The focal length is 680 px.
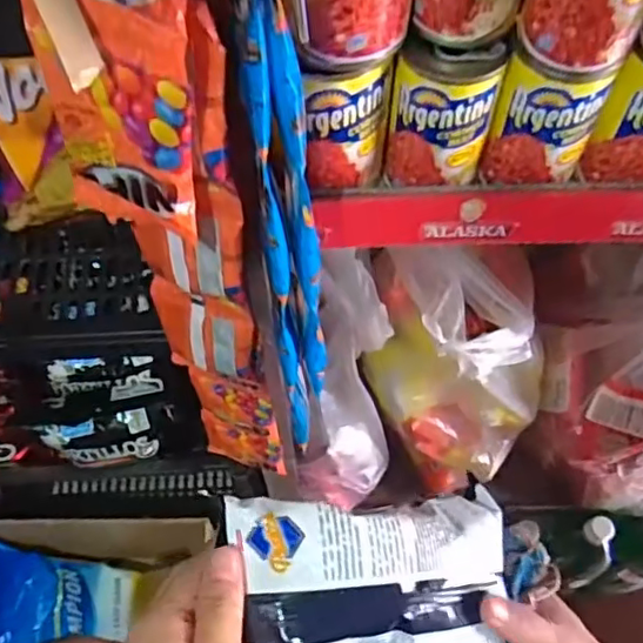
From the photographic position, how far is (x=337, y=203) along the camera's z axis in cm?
38.3

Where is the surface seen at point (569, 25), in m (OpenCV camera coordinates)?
(0.106, -0.123, 0.315)

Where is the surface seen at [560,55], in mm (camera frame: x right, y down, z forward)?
(106, -114, 325)

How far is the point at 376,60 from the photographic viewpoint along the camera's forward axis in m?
0.334

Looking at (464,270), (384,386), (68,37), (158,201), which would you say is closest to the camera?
(68,37)

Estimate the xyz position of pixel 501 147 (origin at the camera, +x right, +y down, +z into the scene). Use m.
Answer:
(0.095, -0.088, 0.380)

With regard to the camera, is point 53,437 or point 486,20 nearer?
point 486,20

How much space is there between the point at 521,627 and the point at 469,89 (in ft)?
0.937

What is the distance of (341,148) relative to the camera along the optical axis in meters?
0.364

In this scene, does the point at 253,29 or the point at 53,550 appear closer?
the point at 253,29

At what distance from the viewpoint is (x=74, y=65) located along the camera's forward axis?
0.238 meters

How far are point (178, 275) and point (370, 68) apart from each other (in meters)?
0.136

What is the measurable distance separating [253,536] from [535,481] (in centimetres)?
61.7

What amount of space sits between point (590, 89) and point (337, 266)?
29.8 centimetres

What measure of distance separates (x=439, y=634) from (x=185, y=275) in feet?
0.780

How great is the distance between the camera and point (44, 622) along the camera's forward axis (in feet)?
2.934

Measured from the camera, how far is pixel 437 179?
0.382 metres

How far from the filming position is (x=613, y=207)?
38.7cm

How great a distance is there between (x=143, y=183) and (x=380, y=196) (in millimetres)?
143

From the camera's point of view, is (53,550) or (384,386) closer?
(384,386)

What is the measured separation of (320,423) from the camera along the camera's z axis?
28.83 inches

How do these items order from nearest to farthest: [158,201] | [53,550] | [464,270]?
[158,201] → [464,270] → [53,550]

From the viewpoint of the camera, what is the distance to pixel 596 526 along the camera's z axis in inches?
32.04
